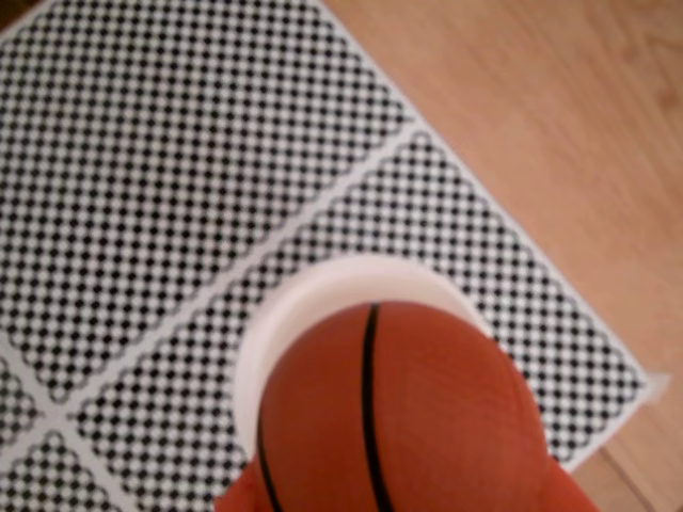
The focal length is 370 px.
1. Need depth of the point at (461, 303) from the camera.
about 121 mm
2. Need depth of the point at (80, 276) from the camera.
about 213 mm
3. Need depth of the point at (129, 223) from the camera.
about 215 mm
